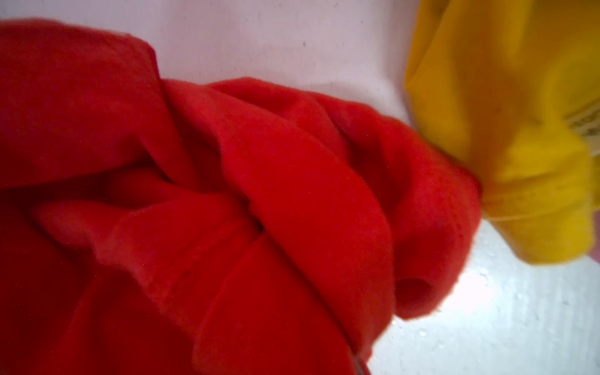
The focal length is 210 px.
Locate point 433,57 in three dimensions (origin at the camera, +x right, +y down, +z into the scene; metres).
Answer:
(0.041, -0.037, 0.066)

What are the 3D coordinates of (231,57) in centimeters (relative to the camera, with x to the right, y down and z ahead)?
(-3.5, -5.9, 10.5)

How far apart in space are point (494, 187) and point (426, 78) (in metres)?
0.038

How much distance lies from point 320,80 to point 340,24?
23 mm

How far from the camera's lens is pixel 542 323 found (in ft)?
0.306

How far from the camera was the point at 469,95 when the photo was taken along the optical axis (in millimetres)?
61

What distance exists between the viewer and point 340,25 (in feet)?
0.301

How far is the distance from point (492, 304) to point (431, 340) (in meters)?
0.032

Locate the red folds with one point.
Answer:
[259,194]

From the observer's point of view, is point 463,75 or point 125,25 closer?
point 463,75

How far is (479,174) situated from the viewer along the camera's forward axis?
2.56 inches

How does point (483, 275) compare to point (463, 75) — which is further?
point (483, 275)

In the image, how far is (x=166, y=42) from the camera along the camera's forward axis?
111mm

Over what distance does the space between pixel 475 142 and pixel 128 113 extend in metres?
0.109

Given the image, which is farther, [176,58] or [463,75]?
[176,58]

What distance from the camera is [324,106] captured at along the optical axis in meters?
0.085

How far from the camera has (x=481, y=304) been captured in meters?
0.098

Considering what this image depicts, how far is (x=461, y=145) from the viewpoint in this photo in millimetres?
67
